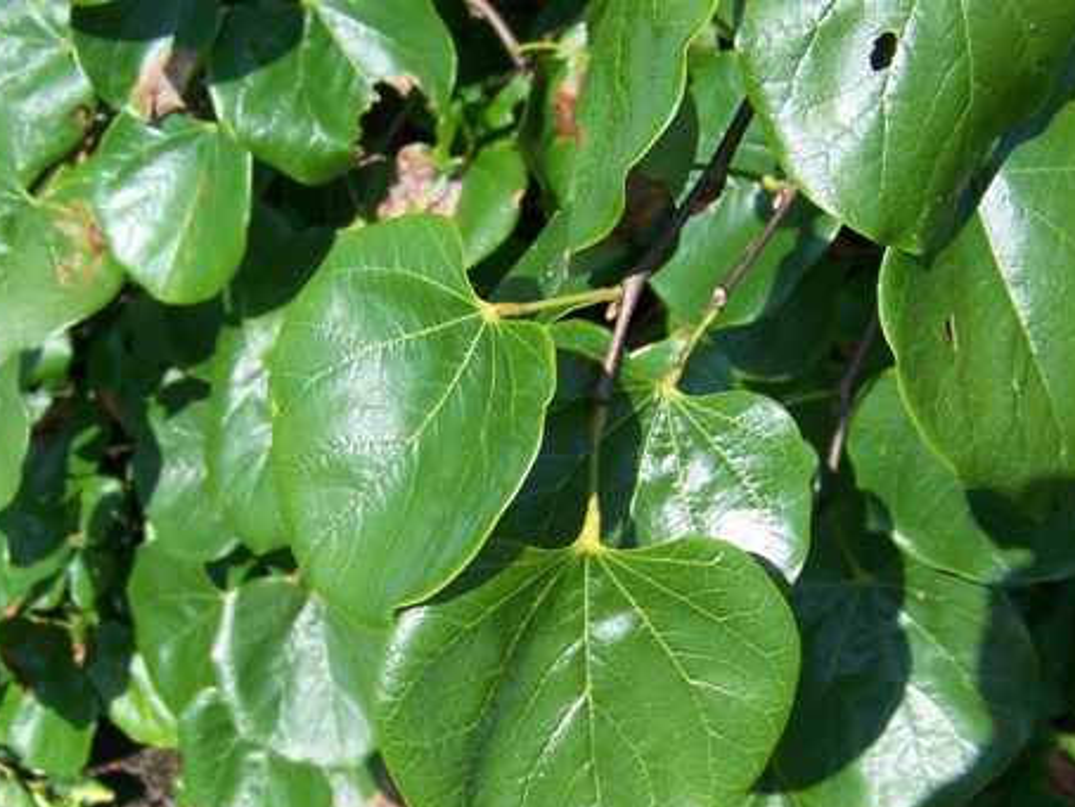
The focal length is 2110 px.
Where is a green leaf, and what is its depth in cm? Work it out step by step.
Position in the image: (583, 699)
Edges: (389, 760), (796, 637)
Span in pixels = √((796 − 389)² + (760 − 637)²) = 425 px
Actual span ≈ 9.7 cm
Distance = focal length × actual span / span in pixels = 2110 × 9.7 / 425 = 48.2 cm
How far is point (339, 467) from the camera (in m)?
0.48
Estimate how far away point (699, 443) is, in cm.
49.8
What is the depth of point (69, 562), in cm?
73.2
